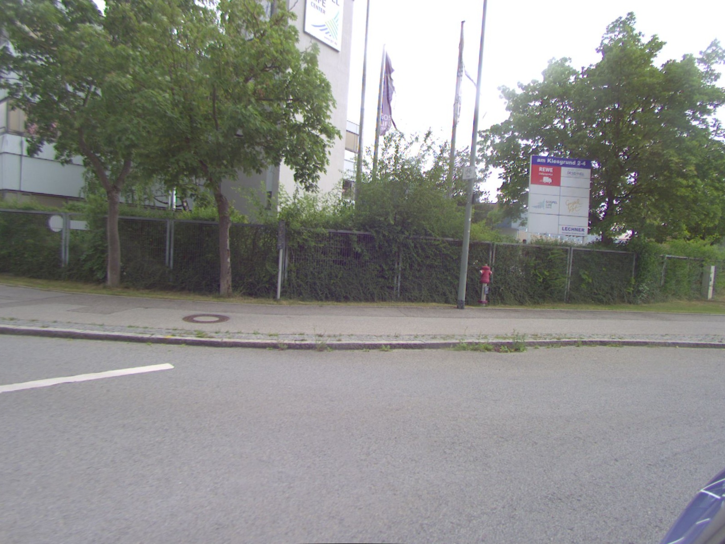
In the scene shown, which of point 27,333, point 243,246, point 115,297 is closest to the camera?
point 27,333

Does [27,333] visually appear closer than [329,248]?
Yes

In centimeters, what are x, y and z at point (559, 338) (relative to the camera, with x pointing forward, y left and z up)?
(811, -351, -114)

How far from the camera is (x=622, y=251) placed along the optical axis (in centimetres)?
1483

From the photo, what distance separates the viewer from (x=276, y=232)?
1024 centimetres

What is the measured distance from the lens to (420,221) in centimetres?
1128

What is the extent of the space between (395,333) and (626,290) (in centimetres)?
1093

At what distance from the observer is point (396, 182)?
11653 mm

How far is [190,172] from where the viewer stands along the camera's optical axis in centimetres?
928

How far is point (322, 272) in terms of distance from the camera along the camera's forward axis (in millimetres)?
10724

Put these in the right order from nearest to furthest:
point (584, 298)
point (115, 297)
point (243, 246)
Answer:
point (115, 297) → point (243, 246) → point (584, 298)

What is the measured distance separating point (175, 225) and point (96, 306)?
10.8 ft

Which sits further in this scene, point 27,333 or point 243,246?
point 243,246

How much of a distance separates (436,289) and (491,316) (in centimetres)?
246

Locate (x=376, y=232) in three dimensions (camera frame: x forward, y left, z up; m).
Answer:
(11.11, -0.35, 0.94)

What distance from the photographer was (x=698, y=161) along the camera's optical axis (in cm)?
1365

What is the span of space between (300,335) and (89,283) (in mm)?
7336

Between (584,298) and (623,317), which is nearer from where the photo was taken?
(623,317)

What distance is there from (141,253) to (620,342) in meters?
10.6

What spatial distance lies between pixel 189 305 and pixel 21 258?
6352mm

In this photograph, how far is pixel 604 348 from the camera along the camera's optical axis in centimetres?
763

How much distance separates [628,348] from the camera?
7794 mm

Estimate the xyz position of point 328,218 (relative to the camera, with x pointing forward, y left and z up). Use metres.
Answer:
(10.76, 0.82, 1.23)
